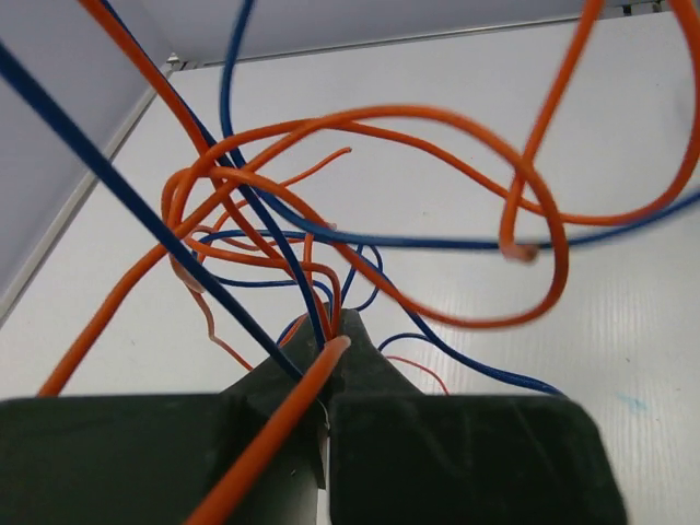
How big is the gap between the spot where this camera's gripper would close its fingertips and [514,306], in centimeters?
22.8

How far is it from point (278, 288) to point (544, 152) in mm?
285

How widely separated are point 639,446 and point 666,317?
0.312 feet

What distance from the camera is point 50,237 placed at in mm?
551

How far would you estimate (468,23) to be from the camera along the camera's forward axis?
58.3 centimetres

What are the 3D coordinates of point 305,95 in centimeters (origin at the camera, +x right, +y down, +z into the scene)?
(-6.3, -22.9, 56.3)

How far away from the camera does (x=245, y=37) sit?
693 millimetres

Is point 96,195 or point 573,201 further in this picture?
point 96,195

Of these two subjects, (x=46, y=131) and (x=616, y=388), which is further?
(x=46, y=131)

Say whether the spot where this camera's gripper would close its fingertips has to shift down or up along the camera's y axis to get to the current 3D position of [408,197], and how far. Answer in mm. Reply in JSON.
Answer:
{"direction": "up", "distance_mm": 86}

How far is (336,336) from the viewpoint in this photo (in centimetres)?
11.2

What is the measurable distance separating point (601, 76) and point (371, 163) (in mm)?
255

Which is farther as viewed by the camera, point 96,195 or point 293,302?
point 96,195

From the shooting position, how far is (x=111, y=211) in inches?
21.37

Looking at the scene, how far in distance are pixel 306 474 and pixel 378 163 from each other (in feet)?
1.38

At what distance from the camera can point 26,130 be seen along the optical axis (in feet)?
1.75

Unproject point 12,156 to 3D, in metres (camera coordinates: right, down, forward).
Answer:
(-0.419, -0.138, 0.521)

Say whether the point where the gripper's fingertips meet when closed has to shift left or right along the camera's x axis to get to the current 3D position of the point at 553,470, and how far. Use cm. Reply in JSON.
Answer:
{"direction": "right", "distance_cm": 2.0}

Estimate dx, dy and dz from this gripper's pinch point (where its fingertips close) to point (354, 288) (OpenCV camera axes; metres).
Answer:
(0.007, 0.001, 0.233)

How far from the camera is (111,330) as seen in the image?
43.5cm

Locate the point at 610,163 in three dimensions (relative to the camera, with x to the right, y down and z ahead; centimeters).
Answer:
(23.1, -9.4, 38.0)

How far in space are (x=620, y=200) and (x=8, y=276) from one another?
680mm

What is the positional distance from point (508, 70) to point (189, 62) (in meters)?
0.55

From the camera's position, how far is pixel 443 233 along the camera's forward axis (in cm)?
38.9

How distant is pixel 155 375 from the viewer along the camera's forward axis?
39.1cm

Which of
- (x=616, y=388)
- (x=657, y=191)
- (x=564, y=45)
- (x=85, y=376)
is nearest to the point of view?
(x=616, y=388)

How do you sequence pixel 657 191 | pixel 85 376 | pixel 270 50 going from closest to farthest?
pixel 657 191 < pixel 85 376 < pixel 270 50
